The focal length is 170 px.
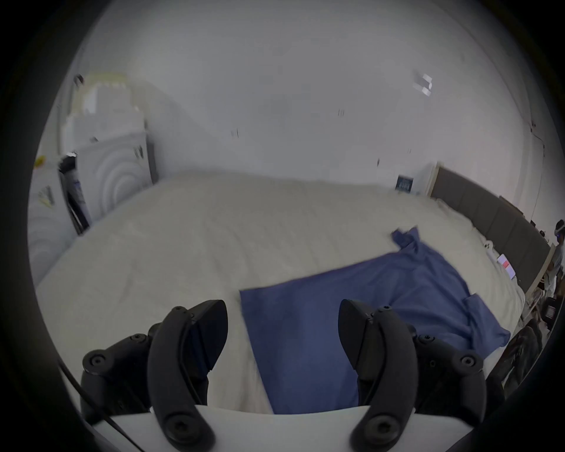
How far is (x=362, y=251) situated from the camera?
411 mm

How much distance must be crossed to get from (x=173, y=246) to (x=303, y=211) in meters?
0.418

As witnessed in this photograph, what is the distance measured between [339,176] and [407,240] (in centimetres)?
73.5

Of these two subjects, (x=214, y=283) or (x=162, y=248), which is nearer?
(x=214, y=283)

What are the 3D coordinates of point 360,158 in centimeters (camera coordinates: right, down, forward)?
(52.5, -46.4, 99.9)

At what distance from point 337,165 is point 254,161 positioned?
0.546 m

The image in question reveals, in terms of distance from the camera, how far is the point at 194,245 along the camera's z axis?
369 millimetres

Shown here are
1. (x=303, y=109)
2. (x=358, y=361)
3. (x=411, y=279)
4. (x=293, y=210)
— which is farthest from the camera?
(x=303, y=109)

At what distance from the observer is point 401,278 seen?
0.322 m

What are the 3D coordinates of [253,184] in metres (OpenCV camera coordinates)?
(-0.144, -0.209, 0.802)

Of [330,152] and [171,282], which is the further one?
[330,152]

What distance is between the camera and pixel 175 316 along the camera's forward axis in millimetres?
67

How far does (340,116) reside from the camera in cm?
86.1

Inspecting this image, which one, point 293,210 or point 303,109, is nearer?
point 293,210

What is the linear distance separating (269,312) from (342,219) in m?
0.414

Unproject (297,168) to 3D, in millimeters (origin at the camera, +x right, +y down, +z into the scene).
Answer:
(97, -375, 1032)

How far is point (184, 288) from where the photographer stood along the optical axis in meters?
0.265

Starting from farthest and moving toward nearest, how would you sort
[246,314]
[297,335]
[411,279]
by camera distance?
[411,279] > [246,314] > [297,335]

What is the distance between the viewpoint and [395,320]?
0.202ft

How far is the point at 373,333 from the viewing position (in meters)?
0.064

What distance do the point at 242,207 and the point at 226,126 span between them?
66.6cm

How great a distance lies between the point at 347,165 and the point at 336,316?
1.021 metres

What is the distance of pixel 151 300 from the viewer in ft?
0.743
